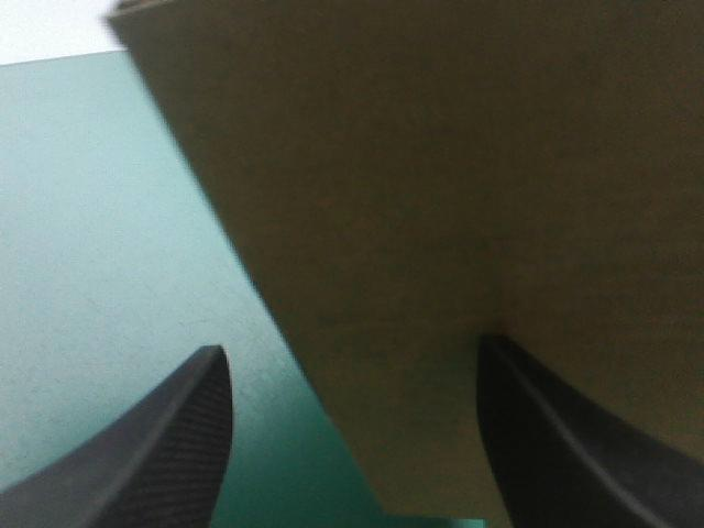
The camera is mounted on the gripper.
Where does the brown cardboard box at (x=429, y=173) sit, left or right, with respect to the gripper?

My answer: right.

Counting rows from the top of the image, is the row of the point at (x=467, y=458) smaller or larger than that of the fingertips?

The row number is larger for the point at (x=467, y=458).

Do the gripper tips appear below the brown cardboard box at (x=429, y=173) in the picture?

Yes.

